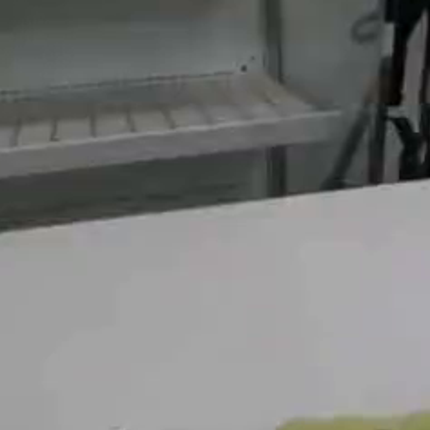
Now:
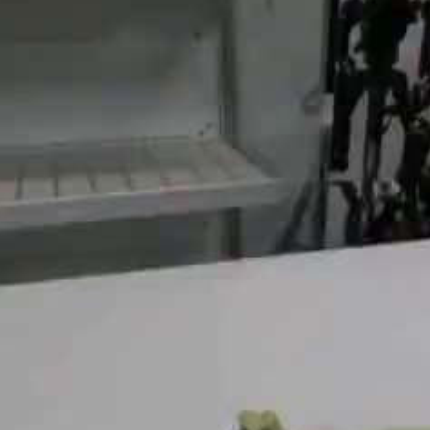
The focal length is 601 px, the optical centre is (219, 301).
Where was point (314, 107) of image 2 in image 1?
[368, 36]
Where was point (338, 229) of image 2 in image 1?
[392, 166]
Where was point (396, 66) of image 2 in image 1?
out of view
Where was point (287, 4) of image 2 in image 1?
out of view
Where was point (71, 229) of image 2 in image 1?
[110, 175]
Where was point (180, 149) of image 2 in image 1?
[222, 86]
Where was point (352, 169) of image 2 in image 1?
[408, 102]
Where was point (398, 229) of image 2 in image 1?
out of view
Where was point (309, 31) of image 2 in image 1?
out of view
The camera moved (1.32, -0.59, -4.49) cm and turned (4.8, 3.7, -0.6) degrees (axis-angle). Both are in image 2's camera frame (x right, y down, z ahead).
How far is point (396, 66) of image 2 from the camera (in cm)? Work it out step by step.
Match in image 1: out of view, so can't triangulate
Depth by eye ~ 107.2 cm
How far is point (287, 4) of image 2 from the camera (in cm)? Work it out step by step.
Match in image 1: out of view, so can't triangulate
Depth by eye ~ 89.6 cm
